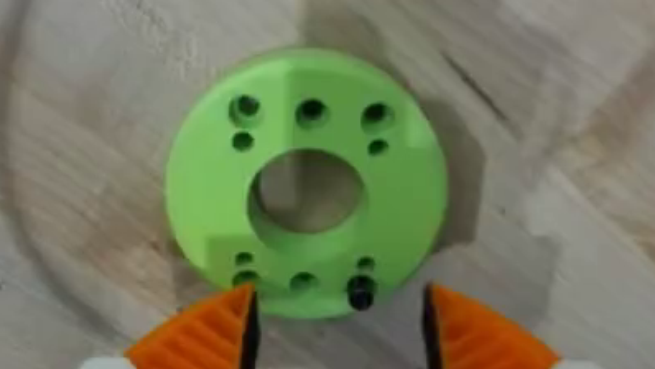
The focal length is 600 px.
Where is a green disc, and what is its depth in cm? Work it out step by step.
Position in the image: (305, 98)
Edge pixels: (187, 116), (429, 249)
Apparent size = √((429 − 187)² + (249 − 116)²) = 276 px
Actual size ≈ 8.5 cm
Depth = focal length × actual size / apparent size = 600 × 8.5 / 276 = 18.5 cm
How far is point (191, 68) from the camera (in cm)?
18.4
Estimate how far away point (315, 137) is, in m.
0.175
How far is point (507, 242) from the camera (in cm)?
21.8
